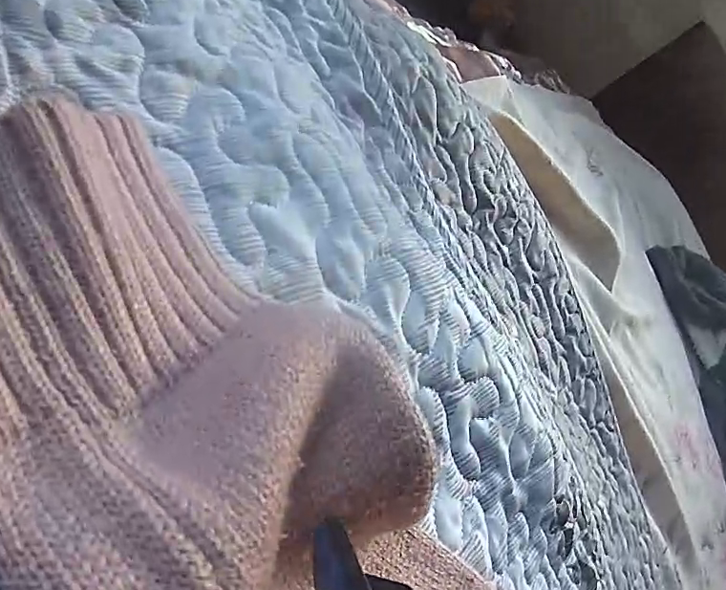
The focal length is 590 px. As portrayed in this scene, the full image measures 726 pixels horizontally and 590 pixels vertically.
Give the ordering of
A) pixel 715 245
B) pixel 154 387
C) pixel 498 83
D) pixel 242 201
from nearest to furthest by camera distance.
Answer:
pixel 154 387 → pixel 242 201 → pixel 498 83 → pixel 715 245

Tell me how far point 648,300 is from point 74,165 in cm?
89.2

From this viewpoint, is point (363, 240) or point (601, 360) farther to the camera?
point (601, 360)

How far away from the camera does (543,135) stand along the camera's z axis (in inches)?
32.07

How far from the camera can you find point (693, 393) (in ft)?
2.876

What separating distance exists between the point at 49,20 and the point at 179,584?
0.522ft

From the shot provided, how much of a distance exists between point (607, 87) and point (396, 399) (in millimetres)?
1706

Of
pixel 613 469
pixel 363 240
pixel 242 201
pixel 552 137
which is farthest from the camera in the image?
pixel 552 137

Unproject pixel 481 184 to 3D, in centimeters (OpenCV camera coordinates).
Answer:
(7.9, -7.3, 37.5)

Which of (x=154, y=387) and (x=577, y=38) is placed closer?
(x=154, y=387)

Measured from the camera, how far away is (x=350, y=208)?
0.227 metres

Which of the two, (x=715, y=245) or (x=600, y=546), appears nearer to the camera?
(x=600, y=546)

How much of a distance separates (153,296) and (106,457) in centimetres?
4.5

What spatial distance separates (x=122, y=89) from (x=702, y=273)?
1.229m

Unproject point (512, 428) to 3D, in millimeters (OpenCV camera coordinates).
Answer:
(70, 58, 259)

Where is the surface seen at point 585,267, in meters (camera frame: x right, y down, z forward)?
(0.242, -0.036, 0.604)

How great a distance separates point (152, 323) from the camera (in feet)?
0.393

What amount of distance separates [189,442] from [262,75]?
169 millimetres

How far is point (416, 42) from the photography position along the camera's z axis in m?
0.364

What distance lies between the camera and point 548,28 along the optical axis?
159.7 cm

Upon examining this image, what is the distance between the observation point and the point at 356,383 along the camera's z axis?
138 mm

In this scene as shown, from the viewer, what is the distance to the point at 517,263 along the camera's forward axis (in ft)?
1.287

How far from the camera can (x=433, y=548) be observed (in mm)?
177
